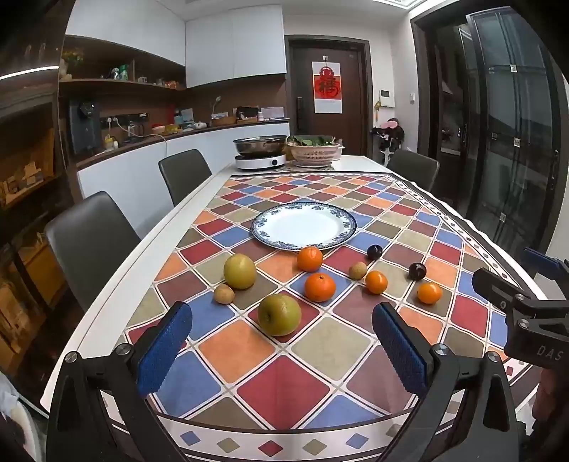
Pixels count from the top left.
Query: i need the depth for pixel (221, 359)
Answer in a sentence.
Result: As far as I can tell, pixel (221, 359) is 209mm from the camera.
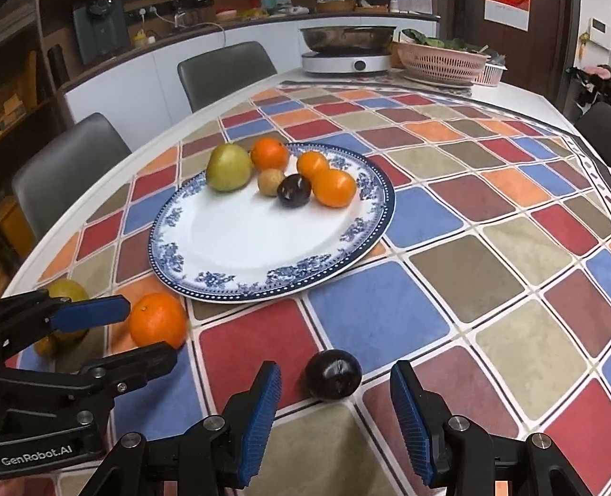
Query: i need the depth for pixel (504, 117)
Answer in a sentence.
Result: As far as I can tell, pixel (504, 117) is 429mm from the camera.
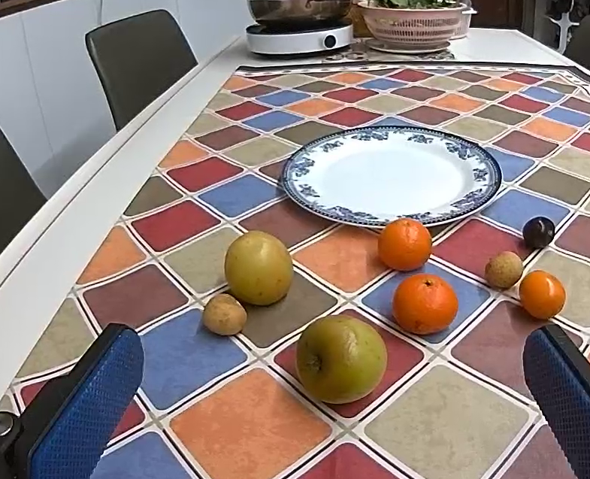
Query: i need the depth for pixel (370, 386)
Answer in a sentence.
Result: As far as I can tell, pixel (370, 386) is 229mm from the camera.
